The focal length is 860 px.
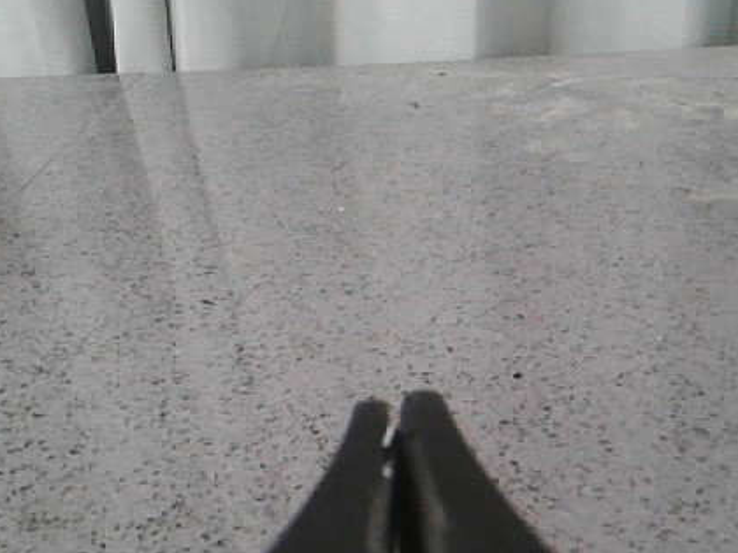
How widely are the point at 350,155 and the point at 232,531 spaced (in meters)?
0.277

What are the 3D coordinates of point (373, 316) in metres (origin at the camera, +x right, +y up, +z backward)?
(0.002, -0.015, -0.320)

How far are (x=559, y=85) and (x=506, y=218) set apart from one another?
0.705 feet

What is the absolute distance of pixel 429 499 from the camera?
0.284 ft

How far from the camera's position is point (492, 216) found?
392 millimetres

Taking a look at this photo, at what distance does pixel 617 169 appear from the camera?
0.431 meters

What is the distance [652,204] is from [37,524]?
11.20 inches

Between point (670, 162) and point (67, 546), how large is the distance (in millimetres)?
335

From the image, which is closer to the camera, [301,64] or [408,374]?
[408,374]

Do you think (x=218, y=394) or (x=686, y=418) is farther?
(x=218, y=394)

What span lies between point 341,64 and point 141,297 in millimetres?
364

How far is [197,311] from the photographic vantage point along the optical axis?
0.332 m

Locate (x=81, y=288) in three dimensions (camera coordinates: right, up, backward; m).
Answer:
(-0.115, -0.005, -0.354)

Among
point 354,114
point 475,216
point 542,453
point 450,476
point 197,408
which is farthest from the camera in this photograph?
point 354,114

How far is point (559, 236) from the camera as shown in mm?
369

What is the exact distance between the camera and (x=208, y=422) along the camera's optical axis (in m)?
0.271

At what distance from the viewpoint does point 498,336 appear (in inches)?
11.92

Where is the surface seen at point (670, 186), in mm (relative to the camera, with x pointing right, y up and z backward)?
(144, 43, -410)

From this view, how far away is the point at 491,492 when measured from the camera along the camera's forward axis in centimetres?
8.8

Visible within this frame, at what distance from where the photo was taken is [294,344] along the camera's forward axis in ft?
1.006

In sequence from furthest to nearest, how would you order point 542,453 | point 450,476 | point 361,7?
point 361,7, point 542,453, point 450,476

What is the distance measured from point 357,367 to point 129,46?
0.449 m

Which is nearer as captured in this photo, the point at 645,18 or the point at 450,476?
the point at 450,476
